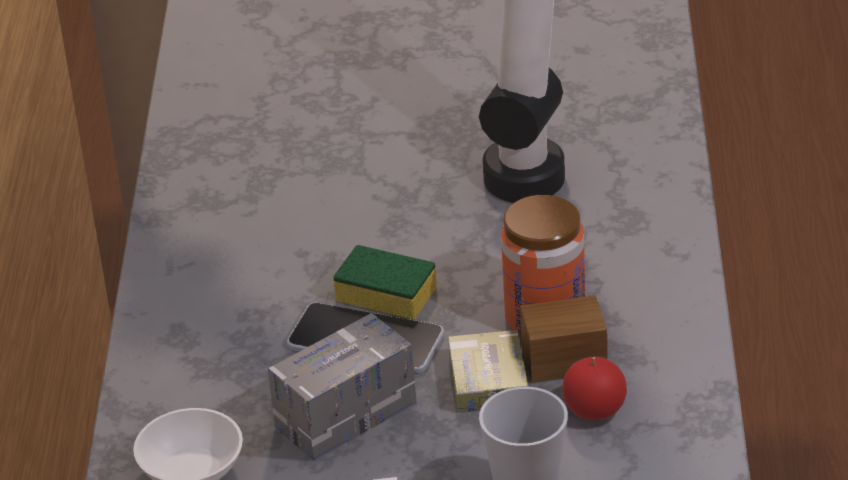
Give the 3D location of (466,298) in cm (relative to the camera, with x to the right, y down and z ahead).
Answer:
(4.4, 6.1, 265.1)

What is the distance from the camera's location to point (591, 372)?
2.459 m

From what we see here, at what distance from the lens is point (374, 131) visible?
290.0 cm

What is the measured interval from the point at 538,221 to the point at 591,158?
1.047 feet

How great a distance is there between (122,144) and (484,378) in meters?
1.542

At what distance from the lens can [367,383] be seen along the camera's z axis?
8.077ft

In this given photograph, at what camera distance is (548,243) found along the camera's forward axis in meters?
2.511

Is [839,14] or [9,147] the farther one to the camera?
[839,14]

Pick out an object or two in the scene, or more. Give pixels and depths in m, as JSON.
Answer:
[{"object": "bowl", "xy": [188, 445], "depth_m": 2.486}]

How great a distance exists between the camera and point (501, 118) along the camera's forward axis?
2718mm

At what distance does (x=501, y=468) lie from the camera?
7.732 feet

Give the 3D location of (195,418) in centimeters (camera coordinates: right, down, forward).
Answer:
(-22.4, 17.5, 248.8)

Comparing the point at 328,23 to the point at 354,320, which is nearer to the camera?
the point at 354,320

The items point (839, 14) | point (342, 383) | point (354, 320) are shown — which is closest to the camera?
point (342, 383)

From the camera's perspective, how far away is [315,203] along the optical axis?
2798 millimetres

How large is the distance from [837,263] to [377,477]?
1.825 metres

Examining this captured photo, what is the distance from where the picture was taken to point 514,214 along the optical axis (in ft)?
8.345

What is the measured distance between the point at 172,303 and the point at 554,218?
0.428 m
